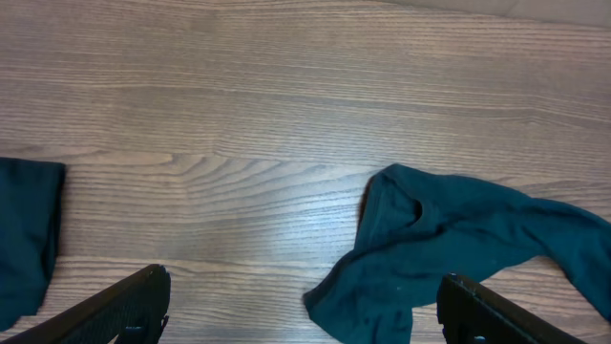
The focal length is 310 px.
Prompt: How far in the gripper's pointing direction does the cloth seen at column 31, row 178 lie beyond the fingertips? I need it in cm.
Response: The gripper's remaining advance to be level with the cloth seen at column 31, row 178 is 21.0 cm.

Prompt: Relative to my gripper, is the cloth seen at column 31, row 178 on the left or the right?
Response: Horizontally, the cloth seen at column 31, row 178 is offset from the gripper to the left.

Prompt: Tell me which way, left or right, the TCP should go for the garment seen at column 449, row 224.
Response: With the gripper as reference, the garment seen at column 449, row 224 sits to the right.

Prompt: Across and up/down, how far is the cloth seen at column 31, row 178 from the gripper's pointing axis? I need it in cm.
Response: The sideways and vertical offset from the gripper's axis to the cloth seen at column 31, row 178 is 28.4 cm left and 7.2 cm down.

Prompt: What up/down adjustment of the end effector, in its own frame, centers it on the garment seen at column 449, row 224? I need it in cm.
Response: For the arm to point straight at the garment seen at column 449, row 224, its up/down shift in the gripper frame is 15.1 cm down.

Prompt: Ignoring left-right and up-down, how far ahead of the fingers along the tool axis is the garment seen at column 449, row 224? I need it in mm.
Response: The gripper's remaining advance to be level with the garment seen at column 449, row 224 is 243 mm.

